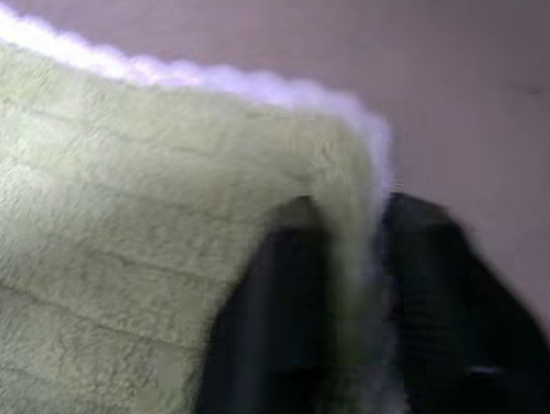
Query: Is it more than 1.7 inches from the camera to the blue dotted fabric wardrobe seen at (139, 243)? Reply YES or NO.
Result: I can't answer that: there isn't a blue dotted fabric wardrobe in the photo.
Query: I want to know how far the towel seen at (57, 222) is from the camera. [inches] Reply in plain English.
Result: The camera is separated from the towel seen at (57, 222) by 4.0 inches.
